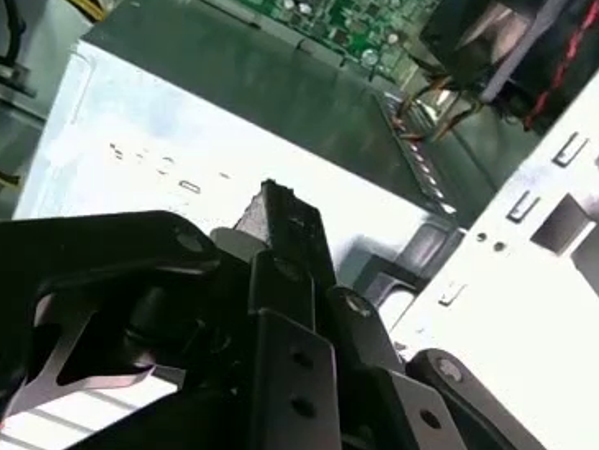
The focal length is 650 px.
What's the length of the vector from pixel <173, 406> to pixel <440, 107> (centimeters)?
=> 25.4cm.
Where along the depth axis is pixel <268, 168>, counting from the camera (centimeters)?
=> 21.9cm.
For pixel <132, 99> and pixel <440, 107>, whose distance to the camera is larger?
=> Pixel <440, 107>.
